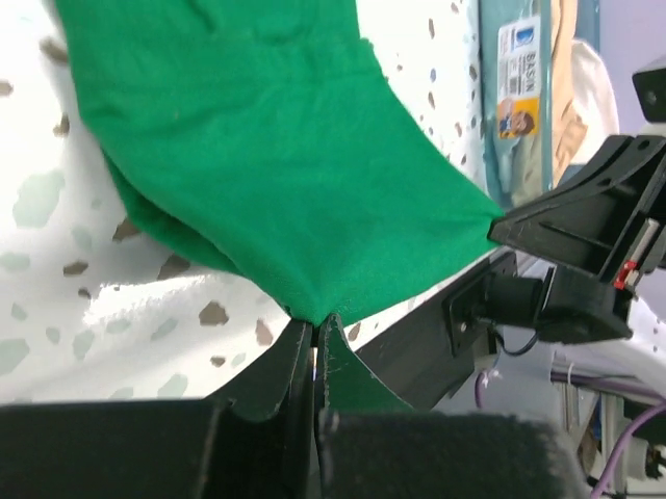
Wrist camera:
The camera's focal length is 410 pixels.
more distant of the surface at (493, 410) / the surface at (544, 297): surface at (544, 297)
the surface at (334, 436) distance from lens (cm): 3.2
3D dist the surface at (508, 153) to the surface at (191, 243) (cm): 42.5
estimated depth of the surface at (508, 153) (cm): 50.2
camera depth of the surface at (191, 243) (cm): 21.4
